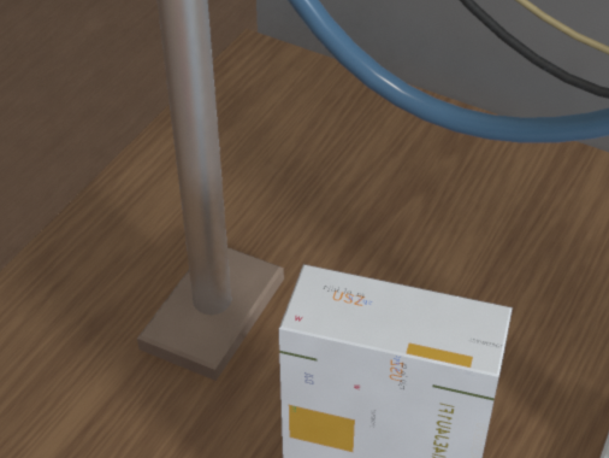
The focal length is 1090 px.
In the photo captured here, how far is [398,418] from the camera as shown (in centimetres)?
46.7

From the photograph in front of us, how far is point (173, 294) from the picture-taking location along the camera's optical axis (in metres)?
0.679

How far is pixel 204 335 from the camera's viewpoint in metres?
0.656

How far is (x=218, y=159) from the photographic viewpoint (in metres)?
0.585

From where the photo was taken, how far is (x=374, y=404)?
18.27 inches

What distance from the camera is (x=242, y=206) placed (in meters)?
0.753

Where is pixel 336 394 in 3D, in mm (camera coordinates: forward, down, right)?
(467, 71, 14)

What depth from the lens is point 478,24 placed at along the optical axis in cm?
82.1

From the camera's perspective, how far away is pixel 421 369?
438 millimetres

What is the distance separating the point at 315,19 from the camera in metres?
0.481
